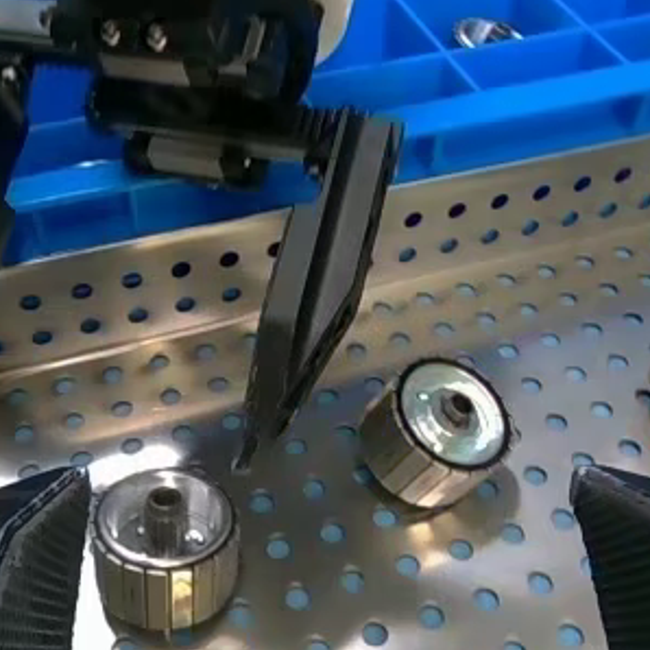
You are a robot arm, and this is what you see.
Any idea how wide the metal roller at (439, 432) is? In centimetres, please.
3.8 cm.
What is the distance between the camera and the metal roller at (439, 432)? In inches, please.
8.3 in.
